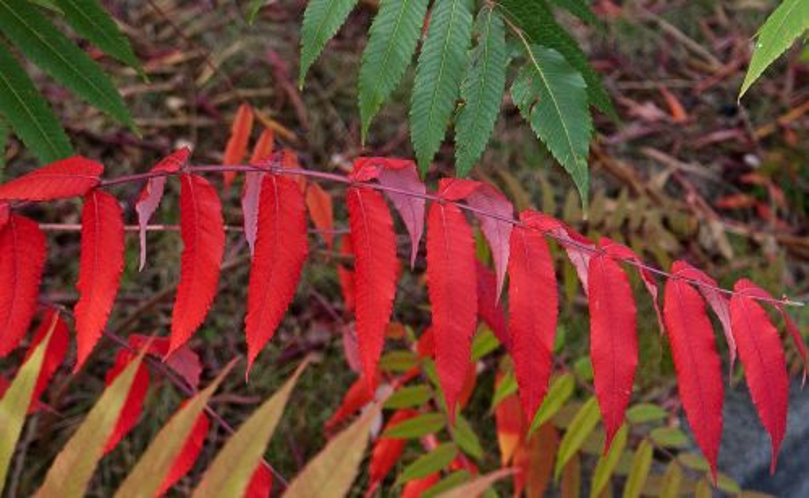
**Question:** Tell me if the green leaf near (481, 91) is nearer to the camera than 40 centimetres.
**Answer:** No

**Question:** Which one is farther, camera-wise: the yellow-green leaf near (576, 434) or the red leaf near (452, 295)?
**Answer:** yellow-green leaf

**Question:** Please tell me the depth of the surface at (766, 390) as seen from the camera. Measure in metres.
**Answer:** 0.695

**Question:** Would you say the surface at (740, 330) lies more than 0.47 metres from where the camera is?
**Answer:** Yes

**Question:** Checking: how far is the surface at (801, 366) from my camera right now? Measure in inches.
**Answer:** 43.6

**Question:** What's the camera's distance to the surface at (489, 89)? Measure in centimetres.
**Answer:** 73.5

